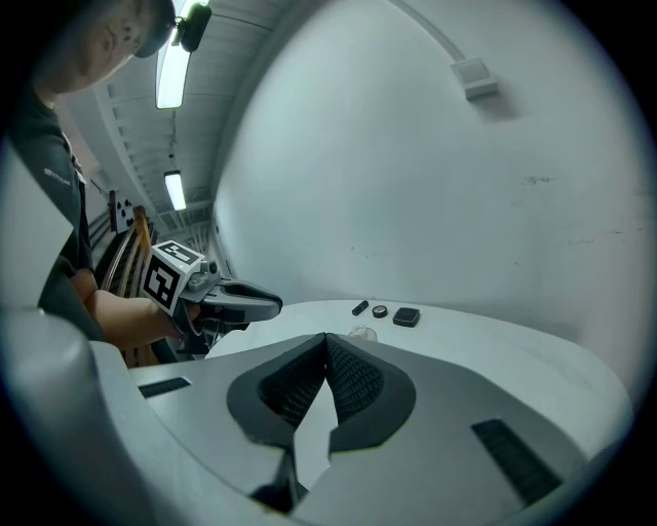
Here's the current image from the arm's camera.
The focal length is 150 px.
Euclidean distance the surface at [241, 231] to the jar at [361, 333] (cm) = 161.3
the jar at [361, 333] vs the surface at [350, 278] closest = jar at [361, 333]
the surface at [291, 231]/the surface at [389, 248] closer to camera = surface at [389, 248]
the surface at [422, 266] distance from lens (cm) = 42.8
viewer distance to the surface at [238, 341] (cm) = 53.5
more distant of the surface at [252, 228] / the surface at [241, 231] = surface at [241, 231]
